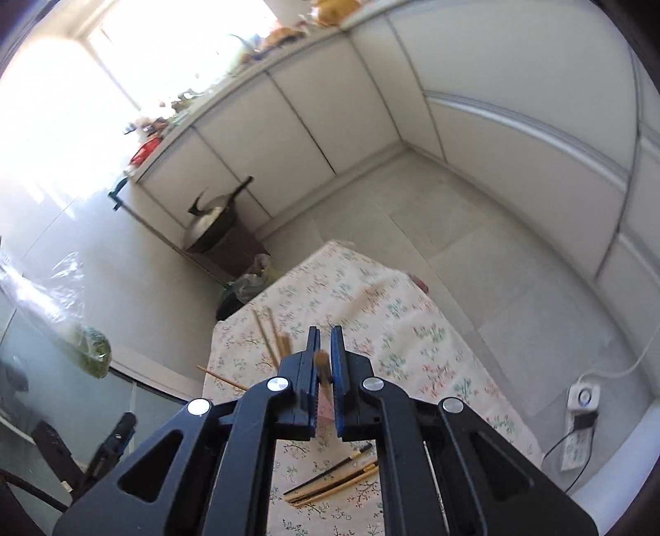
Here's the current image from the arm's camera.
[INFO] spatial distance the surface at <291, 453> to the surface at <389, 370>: 237 millimetres
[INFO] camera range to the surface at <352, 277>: 543 millimetres
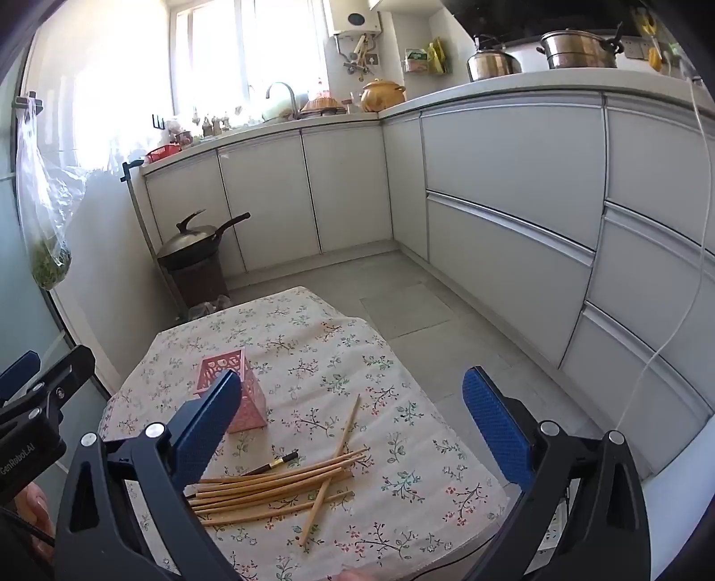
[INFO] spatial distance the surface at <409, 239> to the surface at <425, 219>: 218 millimetres
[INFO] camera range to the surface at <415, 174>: 1037 millimetres
